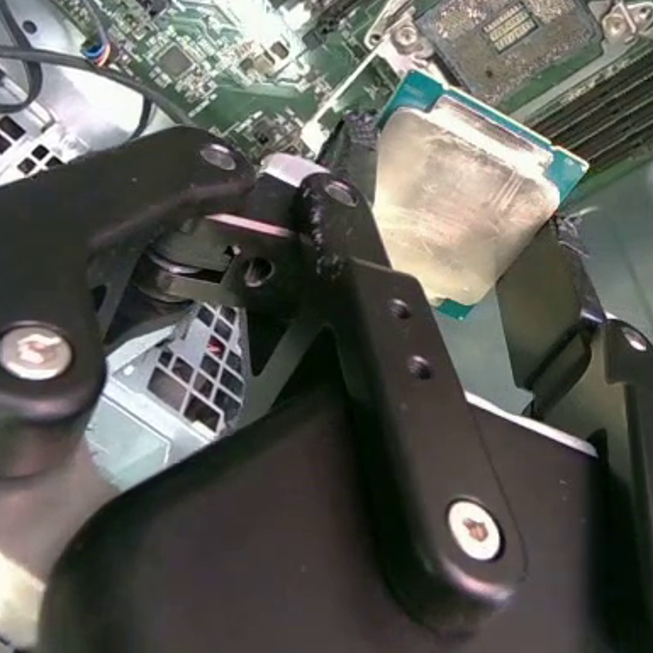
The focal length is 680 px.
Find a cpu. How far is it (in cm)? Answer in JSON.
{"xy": [465, 200], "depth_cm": 14.6}
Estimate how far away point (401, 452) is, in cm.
6.6
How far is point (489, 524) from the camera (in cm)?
6.4
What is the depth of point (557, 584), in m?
0.069
